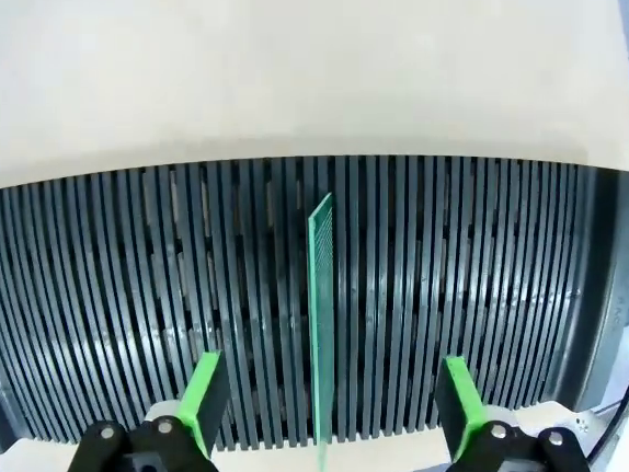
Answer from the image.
(1) I'd like the distance from the camera to the surface at x=610, y=137. [m] Tell me briefly.
Solution: It's 0.232 meters away.
(2) Work out how far the surface at x=192, y=233 is from the camera's viewpoint. [m] Tell me briefly.
Solution: It's roughly 0.195 meters from the lens.
(3) Tell me the distance between the camera and the surface at x=582, y=303. [m] Tell me briefly.
Solution: Estimated at 0.225 meters.
